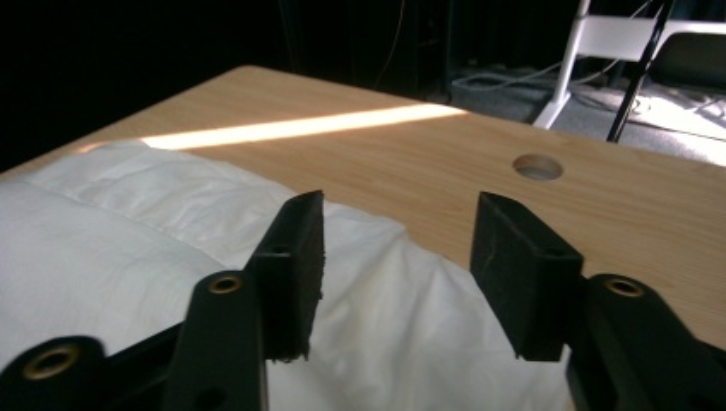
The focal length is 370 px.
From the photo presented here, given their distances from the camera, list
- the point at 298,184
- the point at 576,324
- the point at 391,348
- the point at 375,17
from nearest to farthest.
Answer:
1. the point at 576,324
2. the point at 391,348
3. the point at 298,184
4. the point at 375,17

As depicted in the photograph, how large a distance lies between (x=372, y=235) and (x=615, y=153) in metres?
0.292

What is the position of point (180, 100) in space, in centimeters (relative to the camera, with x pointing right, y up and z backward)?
(-29.1, 17.1, -59.5)

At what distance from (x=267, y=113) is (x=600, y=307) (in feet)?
1.713

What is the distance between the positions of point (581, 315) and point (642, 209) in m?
0.330

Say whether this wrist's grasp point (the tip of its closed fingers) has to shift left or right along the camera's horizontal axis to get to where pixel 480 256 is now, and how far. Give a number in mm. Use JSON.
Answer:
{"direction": "right", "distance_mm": 24}

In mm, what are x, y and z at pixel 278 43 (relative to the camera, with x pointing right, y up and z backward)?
(-331, 649, -1474)

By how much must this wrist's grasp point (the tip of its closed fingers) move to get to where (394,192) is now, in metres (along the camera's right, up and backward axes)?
(0.024, 0.022, -0.258)

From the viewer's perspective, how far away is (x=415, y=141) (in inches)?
17.38

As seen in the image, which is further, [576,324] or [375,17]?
[375,17]

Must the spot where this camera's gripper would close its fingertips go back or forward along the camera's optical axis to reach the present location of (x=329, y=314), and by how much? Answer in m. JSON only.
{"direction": "forward", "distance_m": 0.136}

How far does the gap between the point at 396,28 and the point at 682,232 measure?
1.392 m

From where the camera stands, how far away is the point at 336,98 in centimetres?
55.3

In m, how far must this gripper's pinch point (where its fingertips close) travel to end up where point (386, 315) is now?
0.148

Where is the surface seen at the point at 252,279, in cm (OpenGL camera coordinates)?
(-2.2, -1.5, -7.3)

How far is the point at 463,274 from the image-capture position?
274 mm

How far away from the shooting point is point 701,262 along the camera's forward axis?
279 millimetres

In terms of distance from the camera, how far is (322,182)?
391 millimetres

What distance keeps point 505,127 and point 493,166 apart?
3.51 inches

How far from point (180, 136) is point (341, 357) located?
1.317 ft

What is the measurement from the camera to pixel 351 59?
1.595m

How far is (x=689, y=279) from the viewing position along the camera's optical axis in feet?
0.880

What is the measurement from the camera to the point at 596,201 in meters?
0.340

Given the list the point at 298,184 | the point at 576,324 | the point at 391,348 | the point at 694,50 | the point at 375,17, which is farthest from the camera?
the point at 375,17

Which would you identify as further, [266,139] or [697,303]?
[266,139]

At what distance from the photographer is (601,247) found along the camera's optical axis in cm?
29.8

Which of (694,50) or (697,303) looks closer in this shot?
(697,303)
